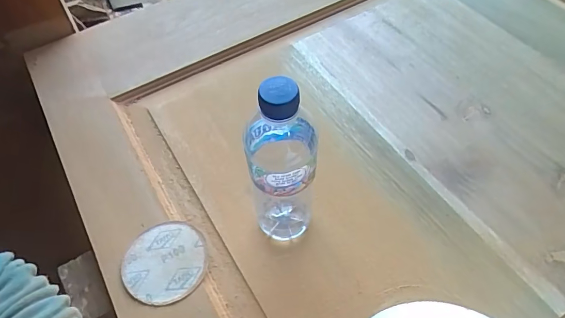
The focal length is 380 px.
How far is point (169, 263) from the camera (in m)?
0.439
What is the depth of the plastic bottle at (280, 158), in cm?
38.5
